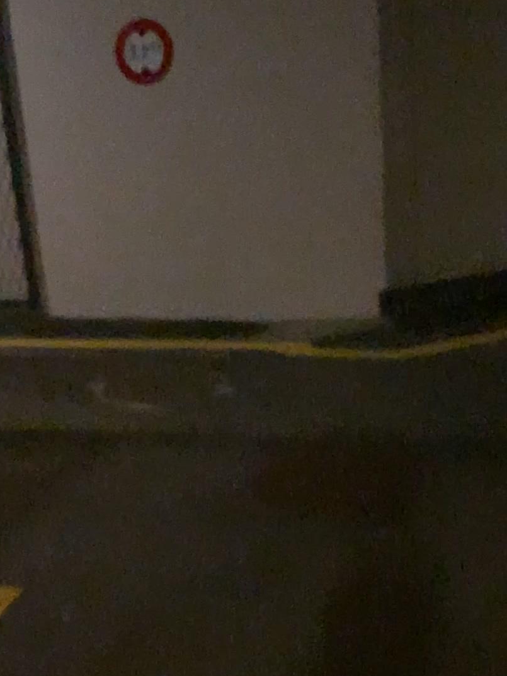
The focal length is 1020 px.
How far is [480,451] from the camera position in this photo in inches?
170

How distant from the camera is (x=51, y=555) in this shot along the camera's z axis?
3.49m

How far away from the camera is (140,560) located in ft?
11.2

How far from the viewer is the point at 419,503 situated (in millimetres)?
3801

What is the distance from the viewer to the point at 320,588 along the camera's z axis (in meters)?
3.16

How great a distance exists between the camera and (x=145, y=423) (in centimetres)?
493
